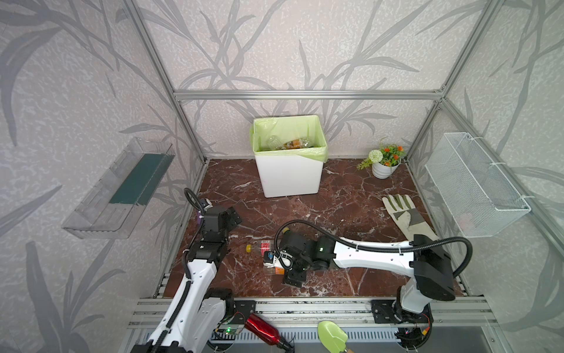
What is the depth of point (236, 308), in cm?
75.5
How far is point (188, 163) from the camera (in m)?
1.152
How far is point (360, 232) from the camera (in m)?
0.950
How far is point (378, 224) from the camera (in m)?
0.975
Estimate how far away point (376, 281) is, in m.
0.824
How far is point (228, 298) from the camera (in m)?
0.665
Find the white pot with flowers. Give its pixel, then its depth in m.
(382, 161), 1.047 m
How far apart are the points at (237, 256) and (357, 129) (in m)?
0.851
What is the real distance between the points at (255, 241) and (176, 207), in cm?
43.4
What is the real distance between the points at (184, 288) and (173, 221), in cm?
62.7
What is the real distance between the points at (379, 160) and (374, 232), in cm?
33.8
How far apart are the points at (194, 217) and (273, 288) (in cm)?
49.1
